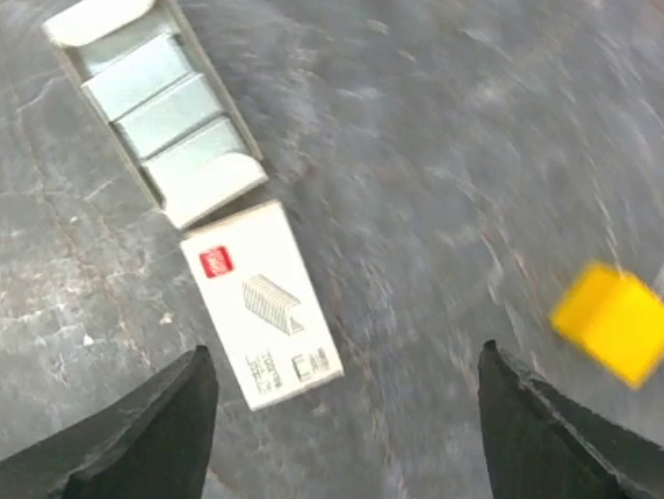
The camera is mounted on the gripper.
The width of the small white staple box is 3 cm.
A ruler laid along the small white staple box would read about 6 cm.
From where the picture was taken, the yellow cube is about 22 cm away.
